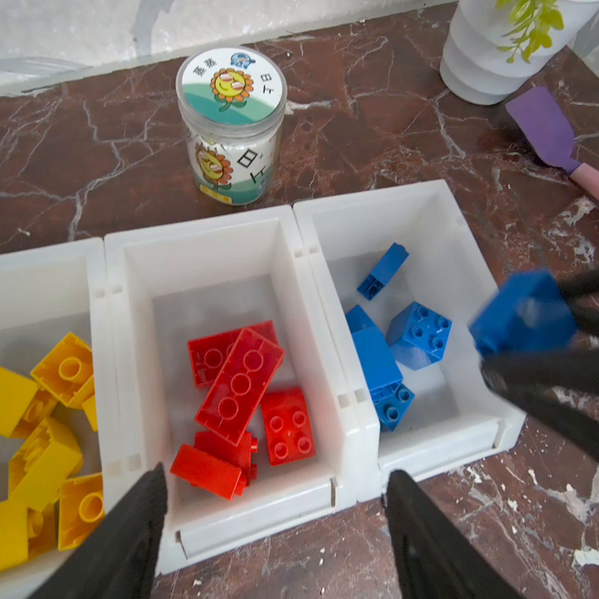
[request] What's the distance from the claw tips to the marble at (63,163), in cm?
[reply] Approximately 34.0 centimetres
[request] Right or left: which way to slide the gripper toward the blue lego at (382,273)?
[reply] Right
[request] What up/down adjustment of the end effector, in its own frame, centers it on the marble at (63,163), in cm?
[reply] Up by 5.1 centimetres
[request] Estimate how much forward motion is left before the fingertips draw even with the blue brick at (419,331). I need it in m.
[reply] Approximately 0.146 metres
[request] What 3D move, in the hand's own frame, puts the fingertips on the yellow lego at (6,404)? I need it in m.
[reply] Left by 0.166 metres, down by 0.061 metres, forward by 0.095 metres
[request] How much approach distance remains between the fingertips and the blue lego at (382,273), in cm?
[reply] Approximately 18.7 centimetres
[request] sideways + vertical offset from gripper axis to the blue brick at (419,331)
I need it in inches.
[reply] Right by 4.1 inches, down by 1.7 inches
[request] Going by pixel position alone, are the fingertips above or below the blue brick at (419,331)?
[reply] Below
